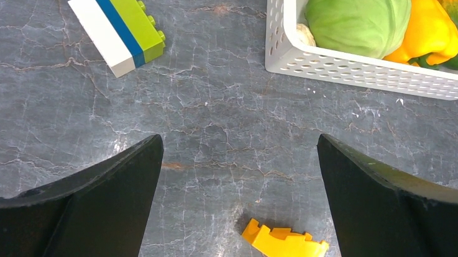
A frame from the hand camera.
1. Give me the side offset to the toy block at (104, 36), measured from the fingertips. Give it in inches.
Left 4.3 in.
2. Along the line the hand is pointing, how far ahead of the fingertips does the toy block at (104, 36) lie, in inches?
4.0 in.
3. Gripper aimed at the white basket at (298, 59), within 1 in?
Nope.
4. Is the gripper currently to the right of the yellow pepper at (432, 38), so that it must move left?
Nope.
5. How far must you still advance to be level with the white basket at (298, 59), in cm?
10.4 cm.
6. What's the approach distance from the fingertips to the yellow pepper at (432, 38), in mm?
142 mm.
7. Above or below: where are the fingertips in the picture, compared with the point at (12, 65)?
Below.
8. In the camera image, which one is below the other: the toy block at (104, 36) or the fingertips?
The fingertips.
